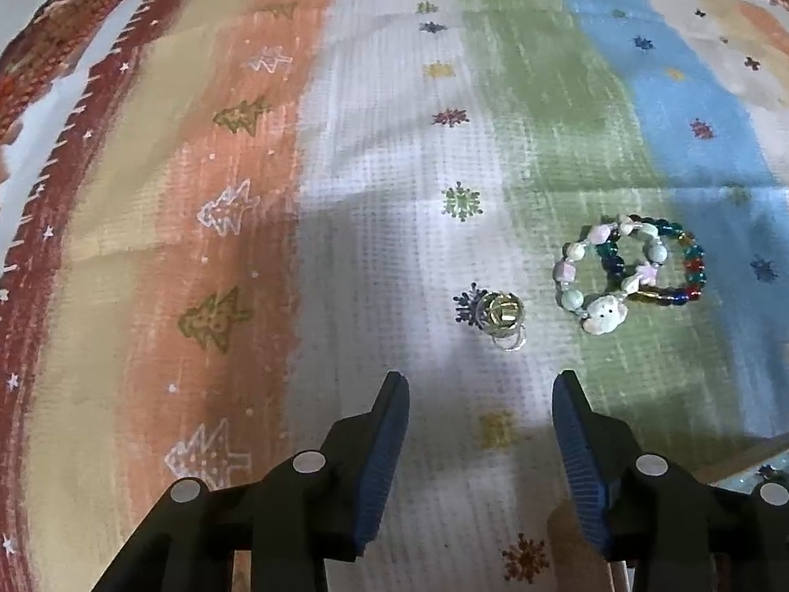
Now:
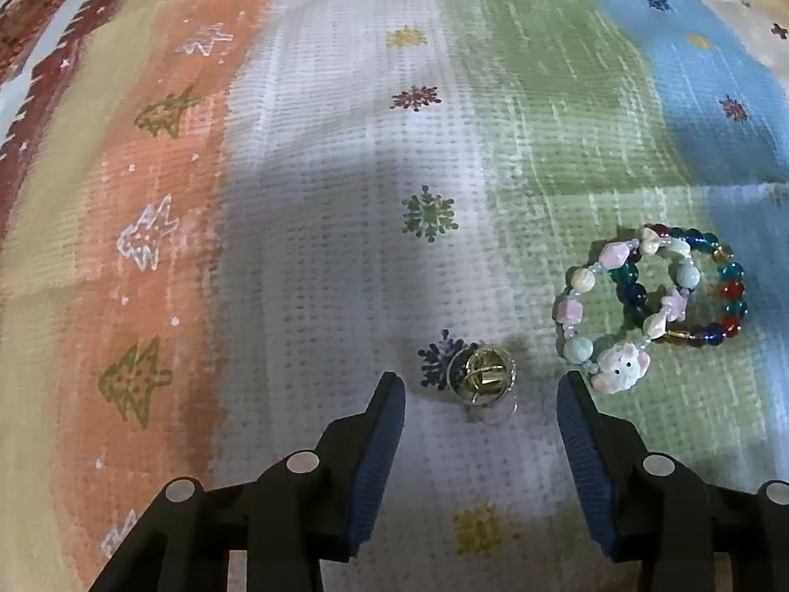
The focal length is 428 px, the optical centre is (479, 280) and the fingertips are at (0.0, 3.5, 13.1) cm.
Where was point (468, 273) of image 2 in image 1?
[489, 244]
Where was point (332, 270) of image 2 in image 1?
[389, 238]
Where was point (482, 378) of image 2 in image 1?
[501, 316]
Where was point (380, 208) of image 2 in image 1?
[425, 196]
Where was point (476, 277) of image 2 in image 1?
[496, 247]
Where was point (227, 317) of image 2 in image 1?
[303, 270]
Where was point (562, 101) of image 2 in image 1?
[560, 123]
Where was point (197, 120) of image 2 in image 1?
[271, 123]
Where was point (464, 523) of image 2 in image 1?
[488, 422]
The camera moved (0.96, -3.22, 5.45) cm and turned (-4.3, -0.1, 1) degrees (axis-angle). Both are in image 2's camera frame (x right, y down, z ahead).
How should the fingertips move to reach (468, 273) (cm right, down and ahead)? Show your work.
In image 1: (489, 244)
Lens distortion: small
With the camera's turn undone = (489, 244) rotated by (4.3, 0.1, -1) degrees = (489, 211)
Parallax in y = 211 - 273 = -62 px
Pixels from centre = 211 - 280 = -69 px
Depth = (focal length × move down - pixels from centre × move ahead) / parallax = (428 × (-3.22) - (-69) × 5.45) / (-62) = (-1378.16 - (-376.05)) / (-62) = -1002.11 / (-62) = 16.2 cm
Right of the camera = (x - centre x) × depth / focal length = (468 - 479) × 16.2 / 428 = -0.4 cm
Down from the camera = (y - centre y) × depth / focal length = (273 - 280) × 16.2 / 428 = -0.3 cm
From the fingertips = (right, down, depth) - fingertips = (-0.4, -0.3, 16.2) - (0.0, 3.5, 13.1) = (-0.4, -3.8, 3.1) cm
Between the fingers? no
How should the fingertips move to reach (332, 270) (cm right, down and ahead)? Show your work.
In image 1: (389, 238)
Lens distortion: small
With the camera's turn undone = (389, 238) rotated by (4.3, 0.1, -1) degrees = (388, 207)
Parallax in y = 207 - 270 = -63 px
Pixels from centre = 207 - 280 = -73 px
Depth = (focal length × move down - pixels from centre × move ahead) / parallax = (428 × (-3.22) - (-73) × 5.45) / (-63) = (-1378.16 - (-397.85)) / (-63) = -980.31 / (-63) = 15.6 cm
Right of the camera ≈ -5.6 cm
Down from the camera ≈ -0.4 cm
From the fingertips = (right, down, depth) - fingertips = (-5.6, -0.4, 15.6) - (0.0, 3.5, 13.1) = (-5.6, -3.9, 2.5) cm
Between the fingers? no
